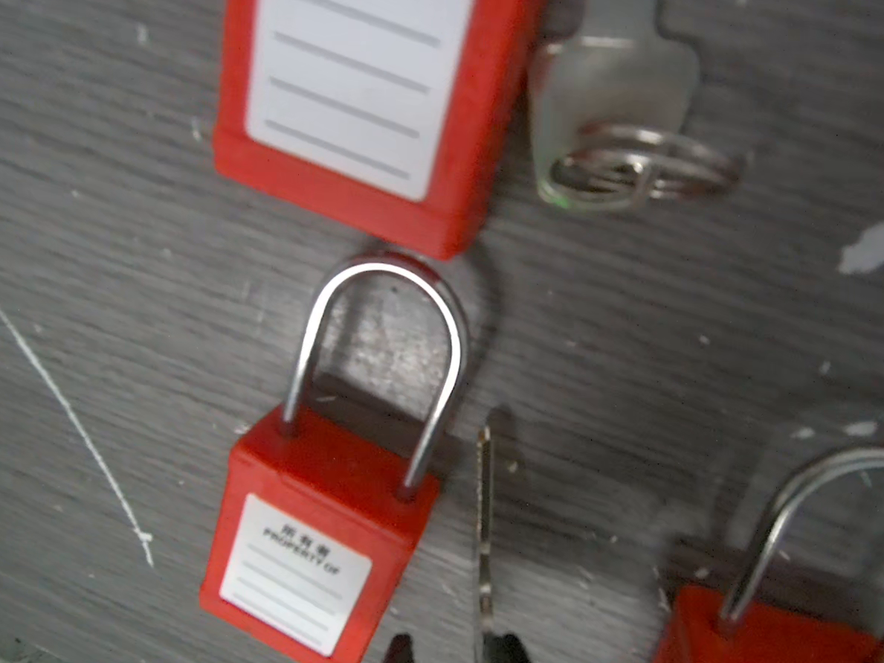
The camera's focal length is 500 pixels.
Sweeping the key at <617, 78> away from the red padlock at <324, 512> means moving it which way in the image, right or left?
right

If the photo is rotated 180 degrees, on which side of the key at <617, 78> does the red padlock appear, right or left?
right

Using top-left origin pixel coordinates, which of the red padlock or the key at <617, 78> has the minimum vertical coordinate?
the key

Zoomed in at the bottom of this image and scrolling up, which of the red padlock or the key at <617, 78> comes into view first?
the red padlock

